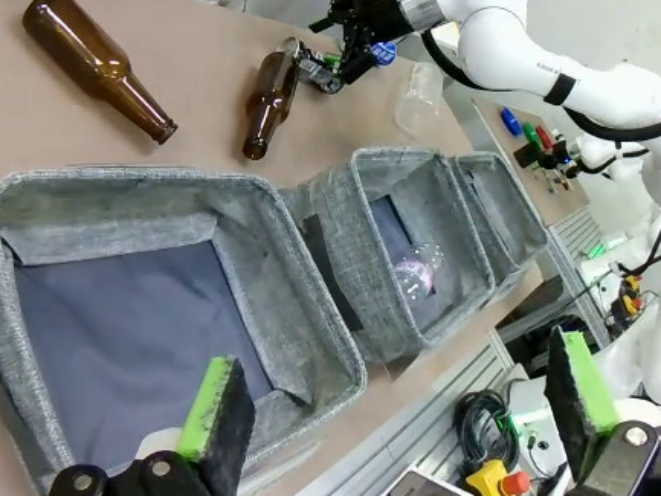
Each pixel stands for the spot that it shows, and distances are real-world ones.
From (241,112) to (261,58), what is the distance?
13.0 centimetres

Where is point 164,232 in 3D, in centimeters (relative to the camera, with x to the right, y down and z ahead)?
(-14.9, -1.2, 48.0)

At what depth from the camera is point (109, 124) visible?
0.491 meters

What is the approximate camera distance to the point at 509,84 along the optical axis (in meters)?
0.658

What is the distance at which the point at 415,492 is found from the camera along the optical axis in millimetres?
716

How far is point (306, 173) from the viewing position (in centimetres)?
69.1

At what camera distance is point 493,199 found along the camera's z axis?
1.120 metres

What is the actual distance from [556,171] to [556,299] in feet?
2.330

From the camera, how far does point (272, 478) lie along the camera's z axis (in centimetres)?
42.9

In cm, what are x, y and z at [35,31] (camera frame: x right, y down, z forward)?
(-28.0, -19.7, 44.1)

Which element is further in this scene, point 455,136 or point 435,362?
point 455,136

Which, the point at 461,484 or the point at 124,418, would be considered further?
the point at 461,484

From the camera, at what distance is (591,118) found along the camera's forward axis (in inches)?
25.68

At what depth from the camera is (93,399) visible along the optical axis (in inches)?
14.76

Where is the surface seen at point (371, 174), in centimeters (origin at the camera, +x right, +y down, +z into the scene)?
(5.0, -8.9, 67.1)

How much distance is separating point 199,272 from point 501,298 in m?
0.615

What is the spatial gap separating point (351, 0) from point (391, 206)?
304 millimetres

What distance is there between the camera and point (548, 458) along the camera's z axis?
3.259 feet

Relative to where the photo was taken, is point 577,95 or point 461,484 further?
point 461,484

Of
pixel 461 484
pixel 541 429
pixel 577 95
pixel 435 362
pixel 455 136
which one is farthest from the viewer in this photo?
pixel 455 136

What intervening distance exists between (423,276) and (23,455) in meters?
0.532

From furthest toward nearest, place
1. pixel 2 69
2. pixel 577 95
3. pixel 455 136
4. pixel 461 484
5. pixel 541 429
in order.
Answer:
pixel 455 136, pixel 541 429, pixel 461 484, pixel 577 95, pixel 2 69

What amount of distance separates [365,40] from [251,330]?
1.519 feet
